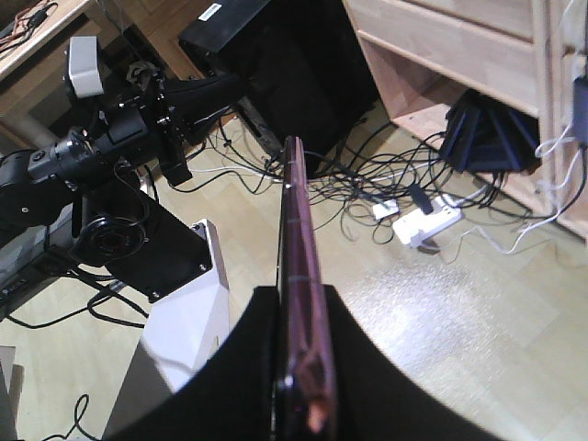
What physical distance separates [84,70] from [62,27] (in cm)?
144.8

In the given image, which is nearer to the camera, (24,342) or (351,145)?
(351,145)

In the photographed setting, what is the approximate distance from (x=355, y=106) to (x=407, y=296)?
0.774 metres

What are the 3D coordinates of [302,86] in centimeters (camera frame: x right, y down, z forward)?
(2.5, -40.9, 155.2)

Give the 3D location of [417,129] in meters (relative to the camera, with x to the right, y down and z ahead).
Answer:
(0.402, -0.255, 1.503)

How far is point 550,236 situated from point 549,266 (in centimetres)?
9.6

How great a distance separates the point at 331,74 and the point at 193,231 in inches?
44.27

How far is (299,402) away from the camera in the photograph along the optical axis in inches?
2.52

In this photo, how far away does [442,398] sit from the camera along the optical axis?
1.057 m

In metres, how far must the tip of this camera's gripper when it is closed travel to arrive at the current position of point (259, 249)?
1.518

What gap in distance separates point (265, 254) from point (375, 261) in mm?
415

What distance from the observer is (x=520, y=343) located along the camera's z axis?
3.443ft

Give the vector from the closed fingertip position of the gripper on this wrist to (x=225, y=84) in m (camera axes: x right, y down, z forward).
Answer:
(-0.065, -0.143, 0.300)

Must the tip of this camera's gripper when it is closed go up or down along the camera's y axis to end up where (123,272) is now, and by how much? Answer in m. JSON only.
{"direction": "down", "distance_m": 0.050}

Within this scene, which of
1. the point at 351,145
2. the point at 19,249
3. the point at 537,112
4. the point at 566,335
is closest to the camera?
the point at 19,249

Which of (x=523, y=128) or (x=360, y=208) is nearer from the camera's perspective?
(x=523, y=128)

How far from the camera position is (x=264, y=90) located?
1.469m

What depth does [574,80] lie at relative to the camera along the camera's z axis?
27.51 inches

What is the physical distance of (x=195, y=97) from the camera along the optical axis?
0.409 meters

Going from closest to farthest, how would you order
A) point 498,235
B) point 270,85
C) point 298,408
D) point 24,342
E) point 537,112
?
point 298,408 < point 537,112 < point 498,235 < point 270,85 < point 24,342

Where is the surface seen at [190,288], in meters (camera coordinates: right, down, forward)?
(-0.139, 0.109, 0.605)

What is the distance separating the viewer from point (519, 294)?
43.67 inches

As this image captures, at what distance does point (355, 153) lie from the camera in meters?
1.660

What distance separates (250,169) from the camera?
191.9cm

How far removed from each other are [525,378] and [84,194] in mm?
983

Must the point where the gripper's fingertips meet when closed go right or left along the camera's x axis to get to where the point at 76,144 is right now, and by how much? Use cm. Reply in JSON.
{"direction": "left", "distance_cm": 19.7}

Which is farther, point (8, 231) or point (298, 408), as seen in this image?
point (8, 231)
